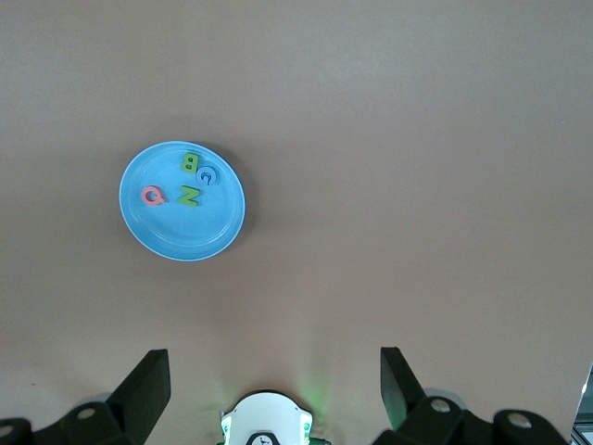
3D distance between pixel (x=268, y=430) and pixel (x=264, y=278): 279 millimeters
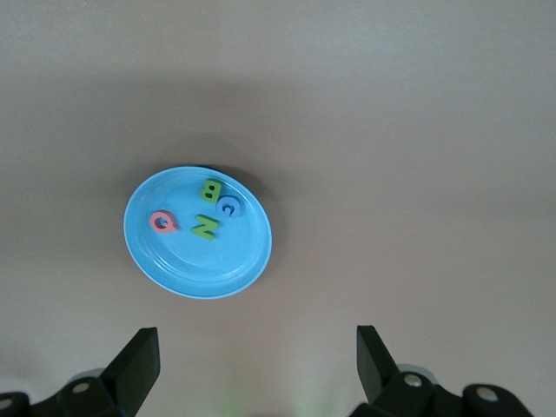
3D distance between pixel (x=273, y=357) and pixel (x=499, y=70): 515 millimeters
